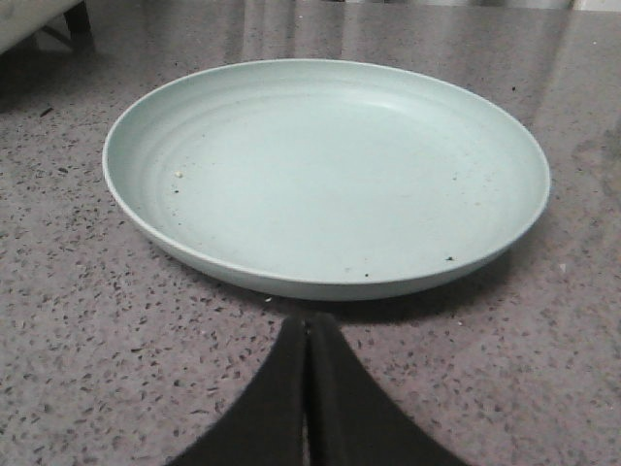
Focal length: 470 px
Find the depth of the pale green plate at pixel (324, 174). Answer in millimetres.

243 mm

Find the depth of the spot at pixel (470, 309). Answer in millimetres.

178 mm

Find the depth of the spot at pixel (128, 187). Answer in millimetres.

205 mm

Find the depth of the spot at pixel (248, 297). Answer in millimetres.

178 mm

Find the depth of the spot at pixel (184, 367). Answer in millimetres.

154 mm

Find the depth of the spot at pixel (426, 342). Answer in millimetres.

166 mm

